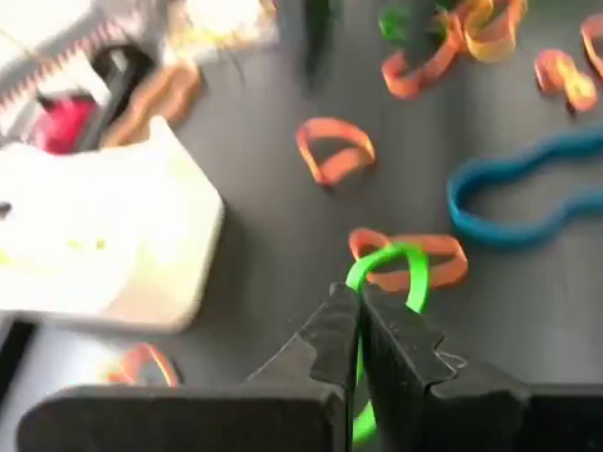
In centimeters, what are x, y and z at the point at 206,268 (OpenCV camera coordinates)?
(-7.4, 3.3, 32.2)

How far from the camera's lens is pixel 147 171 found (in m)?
0.336

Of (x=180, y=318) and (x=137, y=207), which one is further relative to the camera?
(x=137, y=207)

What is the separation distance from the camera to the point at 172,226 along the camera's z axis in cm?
28.2

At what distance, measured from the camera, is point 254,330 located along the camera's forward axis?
28.2 centimetres

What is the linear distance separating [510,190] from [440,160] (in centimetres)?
5.3

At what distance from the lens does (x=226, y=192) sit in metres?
0.356

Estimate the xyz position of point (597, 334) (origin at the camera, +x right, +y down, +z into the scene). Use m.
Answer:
(0.154, 0.056, 0.201)

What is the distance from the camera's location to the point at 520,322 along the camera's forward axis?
0.717 feet

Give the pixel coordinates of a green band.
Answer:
(392, 269)

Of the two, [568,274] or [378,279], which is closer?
[568,274]

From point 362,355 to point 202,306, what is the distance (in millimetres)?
235

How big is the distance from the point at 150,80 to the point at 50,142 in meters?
1.231

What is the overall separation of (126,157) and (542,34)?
0.342 m

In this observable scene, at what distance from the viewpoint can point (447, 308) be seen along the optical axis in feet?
0.780

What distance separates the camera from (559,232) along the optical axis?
0.760 ft

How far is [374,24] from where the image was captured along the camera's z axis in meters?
0.385
